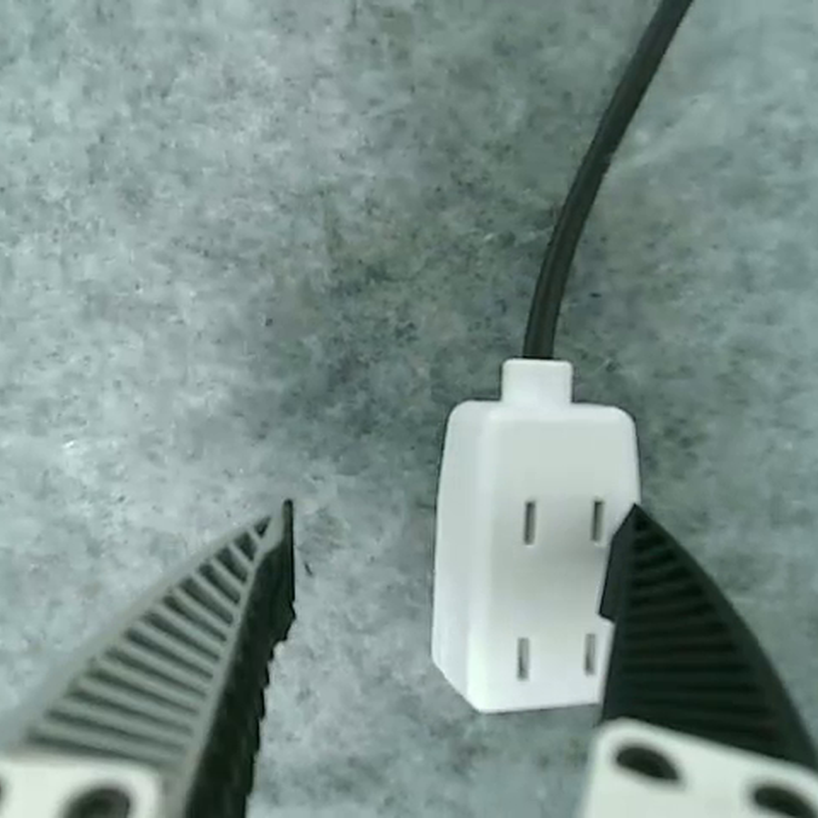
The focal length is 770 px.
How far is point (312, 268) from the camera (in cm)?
14.0
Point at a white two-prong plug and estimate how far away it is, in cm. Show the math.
Location: (537, 493)
Endpoints: (525, 708), (546, 361)
Size in pixels = sqrt((546 - 525)^2 + (708 - 361)^2) = 348 px
Actual size ≈ 5.4 cm
Depth = focal length * actual size / size in pixels = 770 * 5.4 / 348 = 11.9 cm
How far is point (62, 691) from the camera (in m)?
0.08
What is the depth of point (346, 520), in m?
0.14
